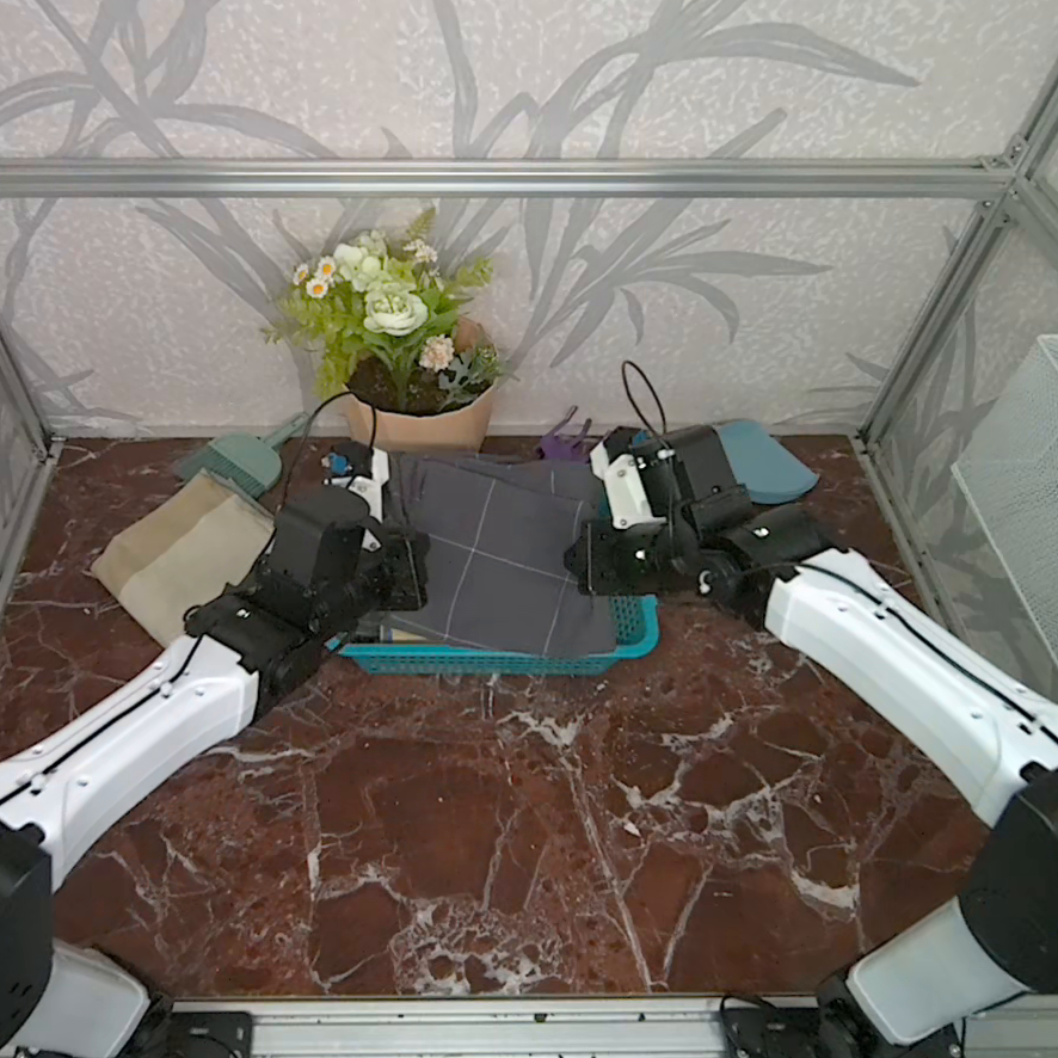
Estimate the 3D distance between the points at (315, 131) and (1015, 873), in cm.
87.9
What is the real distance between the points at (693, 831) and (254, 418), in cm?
78.5
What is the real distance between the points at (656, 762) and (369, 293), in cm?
57.9
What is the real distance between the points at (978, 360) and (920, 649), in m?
0.726
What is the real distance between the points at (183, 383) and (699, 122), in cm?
72.5
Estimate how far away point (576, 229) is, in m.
1.043
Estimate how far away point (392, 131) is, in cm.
94.8
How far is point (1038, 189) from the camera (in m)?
0.941
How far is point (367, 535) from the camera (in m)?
0.658
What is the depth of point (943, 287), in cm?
107.8
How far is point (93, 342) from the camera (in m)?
1.157
